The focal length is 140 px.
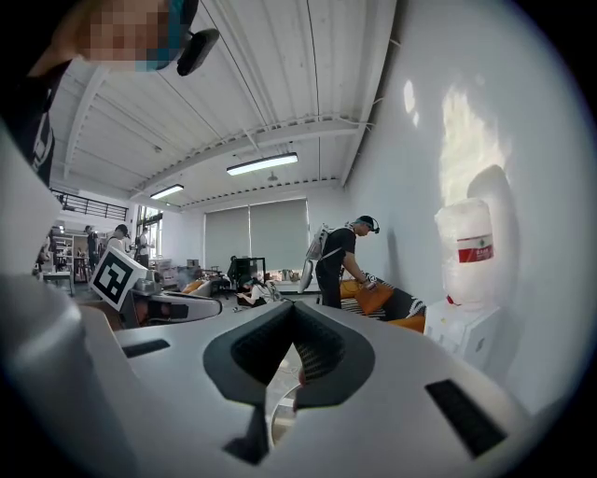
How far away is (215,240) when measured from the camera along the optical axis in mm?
4066

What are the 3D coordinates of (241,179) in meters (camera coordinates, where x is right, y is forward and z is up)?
(-1.328, 3.107, 1.304)

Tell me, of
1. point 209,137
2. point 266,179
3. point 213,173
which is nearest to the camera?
point 209,137

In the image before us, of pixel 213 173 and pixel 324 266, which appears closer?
pixel 324 266

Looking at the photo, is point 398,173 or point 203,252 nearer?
point 398,173

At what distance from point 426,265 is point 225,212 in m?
4.715

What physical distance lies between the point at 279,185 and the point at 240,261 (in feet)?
7.186

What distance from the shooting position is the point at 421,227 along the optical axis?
3.122ft

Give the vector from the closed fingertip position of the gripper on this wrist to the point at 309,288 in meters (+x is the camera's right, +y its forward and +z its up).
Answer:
(0.318, 3.287, -1.320)

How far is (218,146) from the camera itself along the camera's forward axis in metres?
1.850

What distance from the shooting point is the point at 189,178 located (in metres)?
2.608

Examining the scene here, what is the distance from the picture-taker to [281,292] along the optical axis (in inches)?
138.14

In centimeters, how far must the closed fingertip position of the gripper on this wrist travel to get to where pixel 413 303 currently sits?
148.1

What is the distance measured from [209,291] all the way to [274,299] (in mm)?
2056

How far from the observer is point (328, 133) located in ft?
5.439

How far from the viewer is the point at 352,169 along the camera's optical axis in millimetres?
2734

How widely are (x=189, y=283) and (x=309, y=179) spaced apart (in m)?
4.422

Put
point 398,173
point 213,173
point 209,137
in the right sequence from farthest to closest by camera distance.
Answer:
point 213,173
point 209,137
point 398,173

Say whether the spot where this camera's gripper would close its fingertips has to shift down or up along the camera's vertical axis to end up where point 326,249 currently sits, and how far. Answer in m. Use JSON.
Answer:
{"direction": "down", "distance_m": 0.111}

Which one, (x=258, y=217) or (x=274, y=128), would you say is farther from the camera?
(x=258, y=217)

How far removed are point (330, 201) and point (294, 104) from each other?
8.145 ft

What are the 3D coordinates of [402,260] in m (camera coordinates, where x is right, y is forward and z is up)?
(1.111, 1.265, -0.280)

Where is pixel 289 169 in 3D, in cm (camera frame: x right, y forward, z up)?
(-15.7, 289.4, 141.1)

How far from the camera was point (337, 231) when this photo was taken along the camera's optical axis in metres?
1.489

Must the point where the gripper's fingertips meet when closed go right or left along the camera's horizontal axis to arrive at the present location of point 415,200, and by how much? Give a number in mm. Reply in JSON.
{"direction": "right", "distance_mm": 1029}

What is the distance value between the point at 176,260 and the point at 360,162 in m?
6.044

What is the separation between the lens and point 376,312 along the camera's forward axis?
4.564ft
